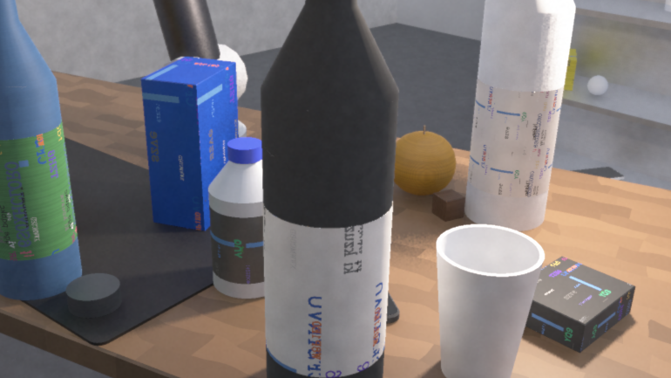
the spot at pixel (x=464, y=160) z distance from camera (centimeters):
100
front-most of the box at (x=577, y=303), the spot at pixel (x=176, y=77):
box at (x=577, y=303)
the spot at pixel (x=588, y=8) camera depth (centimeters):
188
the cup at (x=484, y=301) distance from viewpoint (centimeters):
53
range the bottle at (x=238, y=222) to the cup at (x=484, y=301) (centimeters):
23
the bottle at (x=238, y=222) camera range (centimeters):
65
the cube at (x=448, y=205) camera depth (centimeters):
83
